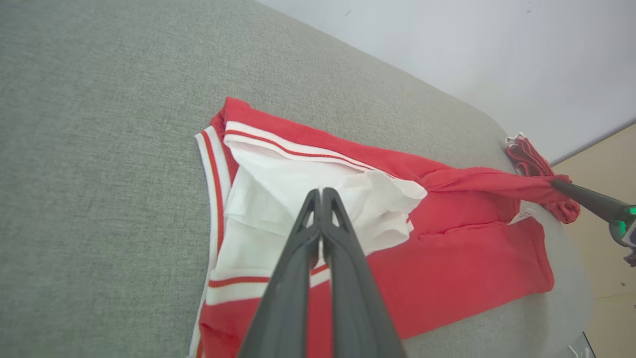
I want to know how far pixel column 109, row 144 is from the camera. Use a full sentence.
From where the picture was taken, pixel column 109, row 144 is about 14.4 cm away.
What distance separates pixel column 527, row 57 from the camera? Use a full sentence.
From the lens, pixel column 527, row 57 is about 63.7 cm away.
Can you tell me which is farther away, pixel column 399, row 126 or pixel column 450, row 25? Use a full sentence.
Of pixel column 399, row 126 and pixel column 450, row 25, the camera is farther from pixel column 450, row 25.
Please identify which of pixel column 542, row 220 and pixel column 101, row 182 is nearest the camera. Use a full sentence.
Of pixel column 542, row 220 and pixel column 101, row 182, the lower depth value goes to pixel column 101, row 182.
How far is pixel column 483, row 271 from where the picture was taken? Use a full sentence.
In this image, the depth of pixel column 483, row 271 is roughly 25.0 cm.
